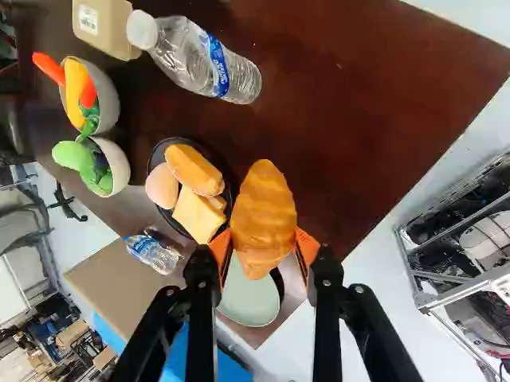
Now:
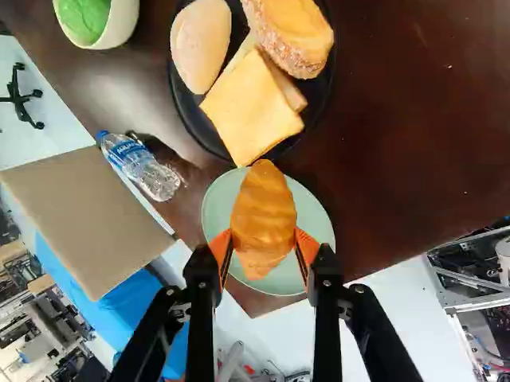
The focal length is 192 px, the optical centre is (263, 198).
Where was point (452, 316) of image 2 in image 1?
[428, 315]
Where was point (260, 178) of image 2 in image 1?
moved
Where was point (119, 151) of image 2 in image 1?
[137, 247]
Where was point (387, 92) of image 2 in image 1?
hidden
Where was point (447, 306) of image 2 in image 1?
[420, 306]
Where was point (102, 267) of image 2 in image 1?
hidden
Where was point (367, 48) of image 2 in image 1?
[242, 172]
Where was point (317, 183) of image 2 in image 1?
hidden
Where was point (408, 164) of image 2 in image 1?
hidden
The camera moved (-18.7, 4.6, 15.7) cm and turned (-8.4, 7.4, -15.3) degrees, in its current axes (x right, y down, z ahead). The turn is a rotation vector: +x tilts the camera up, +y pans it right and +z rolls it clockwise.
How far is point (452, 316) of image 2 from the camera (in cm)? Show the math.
Match in image 1: (428, 315)
Lens distortion: too large to triangulate
Depth by eye: about 48.1 cm
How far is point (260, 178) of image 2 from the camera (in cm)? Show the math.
Match in image 1: it moved, so can't triangulate
Depth by eye: about 16.2 cm
